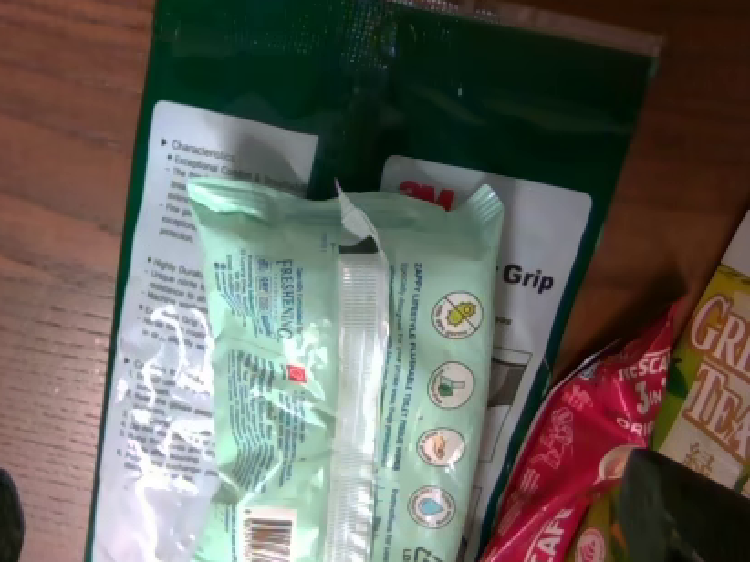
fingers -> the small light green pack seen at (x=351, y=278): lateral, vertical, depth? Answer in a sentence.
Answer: I'd say 1.1 cm to the right, 1.4 cm up and 6.3 cm forward.
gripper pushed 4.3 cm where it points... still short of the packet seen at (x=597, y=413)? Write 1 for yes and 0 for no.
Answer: 1
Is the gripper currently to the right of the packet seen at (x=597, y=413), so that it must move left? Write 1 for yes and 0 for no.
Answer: 0
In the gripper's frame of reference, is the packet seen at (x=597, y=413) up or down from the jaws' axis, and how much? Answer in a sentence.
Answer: In the gripper's frame, the vertical correction needed to align with the packet seen at (x=597, y=413) is 3.2 cm down.
